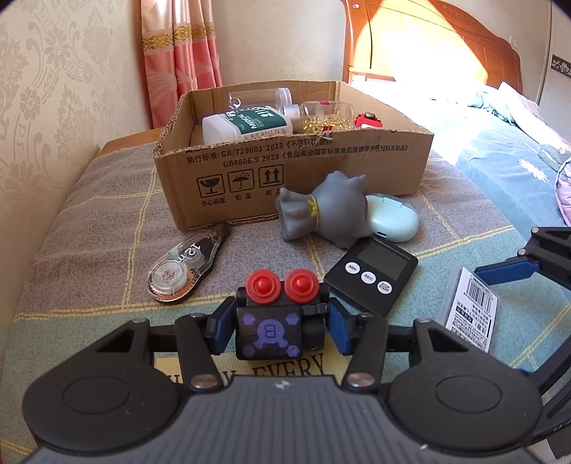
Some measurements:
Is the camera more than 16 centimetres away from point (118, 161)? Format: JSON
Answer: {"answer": true}
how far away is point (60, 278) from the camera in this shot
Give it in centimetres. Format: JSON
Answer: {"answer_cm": 17.9}
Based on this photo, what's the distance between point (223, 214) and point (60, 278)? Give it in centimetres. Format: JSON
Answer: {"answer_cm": 17.0}
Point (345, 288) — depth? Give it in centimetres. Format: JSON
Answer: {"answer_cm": 17.5}
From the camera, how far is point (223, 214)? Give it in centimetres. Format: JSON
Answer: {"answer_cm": 22.0}
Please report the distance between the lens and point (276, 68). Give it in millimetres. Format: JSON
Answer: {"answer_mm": 1202}
